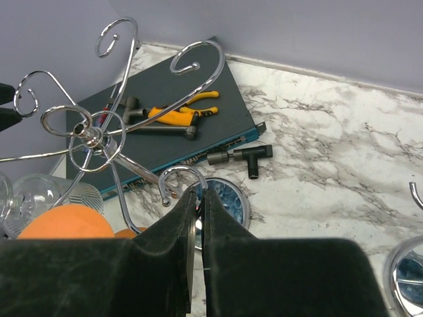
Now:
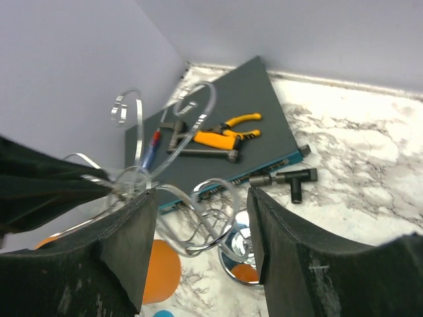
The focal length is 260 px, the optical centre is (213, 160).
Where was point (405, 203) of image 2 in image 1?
[348, 174]
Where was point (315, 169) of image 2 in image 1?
[270, 146]
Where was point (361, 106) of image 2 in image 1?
[310, 89]
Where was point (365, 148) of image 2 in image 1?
[314, 127]
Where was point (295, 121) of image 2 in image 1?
[250, 101]
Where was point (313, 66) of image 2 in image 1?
[268, 50]
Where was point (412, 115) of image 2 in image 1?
[352, 99]
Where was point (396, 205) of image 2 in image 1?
[341, 176]
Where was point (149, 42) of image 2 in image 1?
[96, 11]
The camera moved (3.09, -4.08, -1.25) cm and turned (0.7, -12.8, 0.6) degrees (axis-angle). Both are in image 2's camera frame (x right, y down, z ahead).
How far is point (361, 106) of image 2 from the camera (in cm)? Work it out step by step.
Same point in image 1: (310, 89)
Lens distortion: small
With the camera's turn undone = (310, 89) rotated by (-0.7, 12.8, -0.6) degrees = (382, 83)
Parallax in y = 83 - 106 = -23 px
Pixels from centre = 83 - 160 = -77 px
Depth = (focal length * move down - pixels from centre * move ahead) / parallax = (260 * (-4.08) - (-77) * (-1.25)) / (-23) = (-1060.8 - 96.25) / (-23) = -1157.05 / (-23) = 50.3 cm
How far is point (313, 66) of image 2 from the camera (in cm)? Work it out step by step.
Same point in image 1: (268, 50)
Lens distortion: small
With the camera's turn undone = (268, 50) rotated by (-0.7, 12.8, -0.6) degrees = (331, 45)
Parallax in y = 45 - 66 = -21 px
Pixels from centre = 45 - 160 = -115 px
Depth = (focal length * move down - pixels from centre * move ahead) / parallax = (260 * (-4.08) - (-115) * (-1.25)) / (-21) = (-1060.8 - 143.75) / (-21) = -1204.55 / (-21) = 57.4 cm
